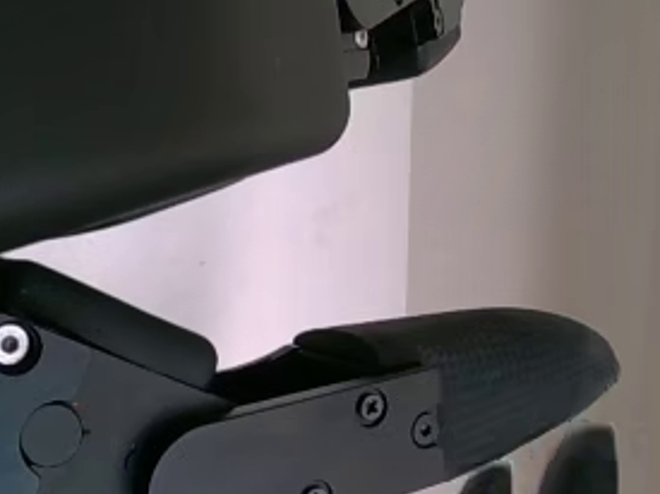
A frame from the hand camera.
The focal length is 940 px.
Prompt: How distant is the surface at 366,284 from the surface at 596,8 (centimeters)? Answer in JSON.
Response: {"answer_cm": 19.3}

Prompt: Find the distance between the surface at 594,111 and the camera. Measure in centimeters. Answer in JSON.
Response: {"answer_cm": 53.1}

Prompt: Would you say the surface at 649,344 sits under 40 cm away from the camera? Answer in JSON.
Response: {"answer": false}

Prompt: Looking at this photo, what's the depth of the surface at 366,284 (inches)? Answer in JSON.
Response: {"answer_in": 19.2}

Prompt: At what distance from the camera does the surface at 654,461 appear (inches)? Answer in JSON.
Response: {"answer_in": 21.7}

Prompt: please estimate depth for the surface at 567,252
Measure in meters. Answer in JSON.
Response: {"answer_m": 0.545}

